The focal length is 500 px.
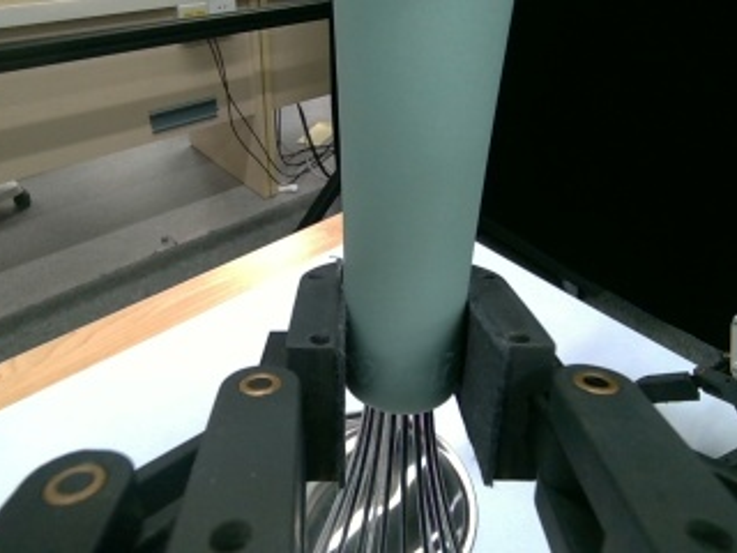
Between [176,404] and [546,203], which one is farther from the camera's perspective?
[546,203]

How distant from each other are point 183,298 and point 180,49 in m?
1.193

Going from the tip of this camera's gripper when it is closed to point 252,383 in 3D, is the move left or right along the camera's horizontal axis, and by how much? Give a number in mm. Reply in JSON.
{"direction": "left", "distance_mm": 21}

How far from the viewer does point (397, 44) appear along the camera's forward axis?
6.4cm

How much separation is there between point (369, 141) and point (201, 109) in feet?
5.559

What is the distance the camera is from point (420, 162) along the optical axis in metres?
0.071

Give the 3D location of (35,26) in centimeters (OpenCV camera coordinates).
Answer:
(-79.9, -60.1, 115.6)

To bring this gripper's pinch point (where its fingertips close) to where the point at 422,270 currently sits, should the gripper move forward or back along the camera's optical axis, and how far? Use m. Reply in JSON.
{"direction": "back", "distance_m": 0.035}

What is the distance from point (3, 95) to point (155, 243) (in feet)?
2.098

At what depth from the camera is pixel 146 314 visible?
524mm

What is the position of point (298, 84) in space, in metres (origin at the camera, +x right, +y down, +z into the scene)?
(-0.250, -0.682, 1.760)

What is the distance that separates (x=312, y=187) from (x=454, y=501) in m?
1.804

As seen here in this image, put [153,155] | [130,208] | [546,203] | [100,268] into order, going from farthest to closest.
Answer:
[153,155], [130,208], [100,268], [546,203]

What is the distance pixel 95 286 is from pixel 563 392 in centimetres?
171.4

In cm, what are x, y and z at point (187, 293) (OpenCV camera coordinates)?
(-20.3, 1.9, 55.2)

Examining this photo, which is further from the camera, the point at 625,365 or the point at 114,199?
the point at 114,199

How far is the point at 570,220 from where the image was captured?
1.283 meters

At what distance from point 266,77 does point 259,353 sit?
141.8cm

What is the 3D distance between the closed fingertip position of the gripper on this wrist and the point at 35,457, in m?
0.397

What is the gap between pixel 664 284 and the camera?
1212 mm

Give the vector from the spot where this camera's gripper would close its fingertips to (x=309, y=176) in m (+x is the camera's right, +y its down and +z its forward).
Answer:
(-0.258, -0.438, 2.028)

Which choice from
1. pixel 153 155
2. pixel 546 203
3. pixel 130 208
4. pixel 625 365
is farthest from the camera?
pixel 153 155

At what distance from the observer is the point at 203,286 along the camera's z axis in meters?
0.563

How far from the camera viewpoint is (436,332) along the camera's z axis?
0.087 metres

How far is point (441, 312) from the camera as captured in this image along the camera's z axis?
0.085 m

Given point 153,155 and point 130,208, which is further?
point 153,155

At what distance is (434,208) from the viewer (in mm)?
74
